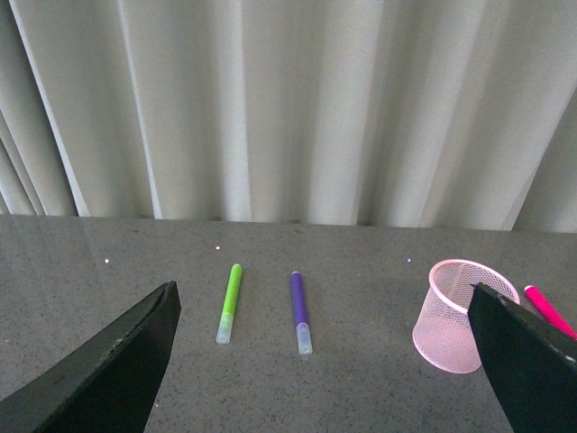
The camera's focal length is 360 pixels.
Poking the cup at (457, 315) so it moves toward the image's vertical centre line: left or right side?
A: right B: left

A

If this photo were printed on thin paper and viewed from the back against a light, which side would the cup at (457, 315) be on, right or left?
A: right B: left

B

